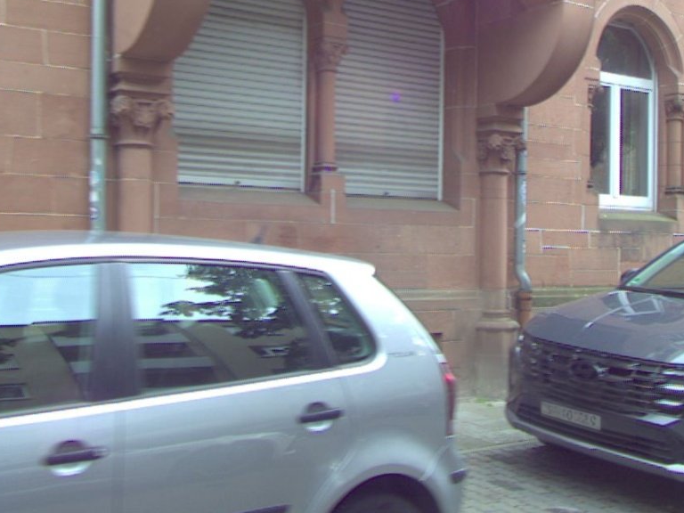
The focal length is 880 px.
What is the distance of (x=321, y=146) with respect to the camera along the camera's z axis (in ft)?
24.2

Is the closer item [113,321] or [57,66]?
[113,321]

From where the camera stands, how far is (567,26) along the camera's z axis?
25.3ft

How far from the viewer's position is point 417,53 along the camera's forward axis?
8295 millimetres

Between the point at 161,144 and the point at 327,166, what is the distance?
1.56 meters

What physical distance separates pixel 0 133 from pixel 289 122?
2547 millimetres

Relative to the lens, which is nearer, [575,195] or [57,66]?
[57,66]

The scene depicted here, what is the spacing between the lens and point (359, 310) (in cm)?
333

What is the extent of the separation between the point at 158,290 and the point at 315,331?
46.9 inches

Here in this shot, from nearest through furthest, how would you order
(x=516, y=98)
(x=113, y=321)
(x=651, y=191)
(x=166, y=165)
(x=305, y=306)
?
(x=113, y=321)
(x=305, y=306)
(x=166, y=165)
(x=516, y=98)
(x=651, y=191)

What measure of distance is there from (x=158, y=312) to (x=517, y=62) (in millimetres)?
4714

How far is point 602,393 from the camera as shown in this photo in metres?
5.10

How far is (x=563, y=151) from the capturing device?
9.14 metres

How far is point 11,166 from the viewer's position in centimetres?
580

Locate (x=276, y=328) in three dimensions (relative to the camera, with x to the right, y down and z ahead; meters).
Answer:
(-0.27, 0.28, 3.53)

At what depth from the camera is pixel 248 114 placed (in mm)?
7200

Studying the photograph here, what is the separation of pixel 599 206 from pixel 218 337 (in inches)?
259

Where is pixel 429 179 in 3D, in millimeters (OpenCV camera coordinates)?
(804, -698, 8390)

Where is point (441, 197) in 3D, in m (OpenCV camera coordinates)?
(0.90, -0.53, 8.22)

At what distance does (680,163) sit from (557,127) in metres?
2.05

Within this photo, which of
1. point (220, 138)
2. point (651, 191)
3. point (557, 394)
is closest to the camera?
point (557, 394)

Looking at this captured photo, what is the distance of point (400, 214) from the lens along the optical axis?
787 cm

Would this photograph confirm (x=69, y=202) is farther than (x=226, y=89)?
No
